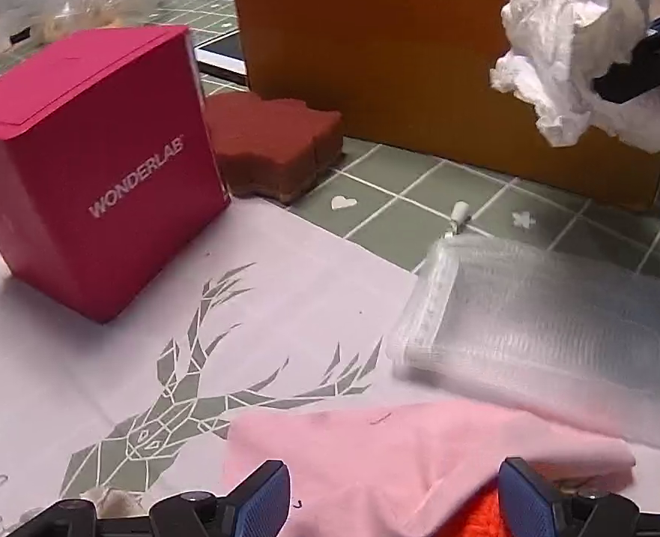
Q: I want to know how far the point at (x=267, y=72) is from the camera. In cm, please. Number only.
A: 39.1
Q: how far apart the point at (x=416, y=124) and the point at (x=284, y=243)
In cm, please. Number only.
A: 11.9
Q: Give me the depth of the point at (x=284, y=243). In cm, please. Number only.
A: 31.3
Q: How far does the camera sit from the point at (x=298, y=313), in cm? Number only.
A: 27.3
